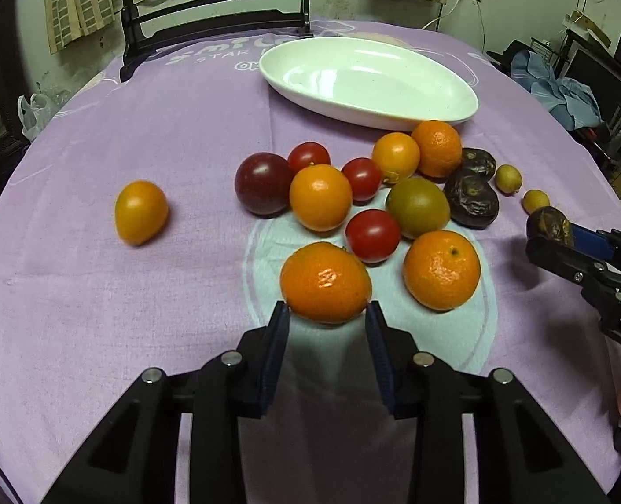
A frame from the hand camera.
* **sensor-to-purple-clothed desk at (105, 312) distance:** 13.2 centimeters
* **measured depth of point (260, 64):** 23.3 centimeters
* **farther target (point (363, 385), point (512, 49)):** Point (512, 49)
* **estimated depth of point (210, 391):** 6.5 centimeters
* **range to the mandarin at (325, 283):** 11.6 centimeters
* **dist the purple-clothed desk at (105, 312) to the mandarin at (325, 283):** 13.9 centimeters
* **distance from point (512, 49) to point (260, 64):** 120.9 centimeters
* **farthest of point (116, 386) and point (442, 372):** Point (116, 386)
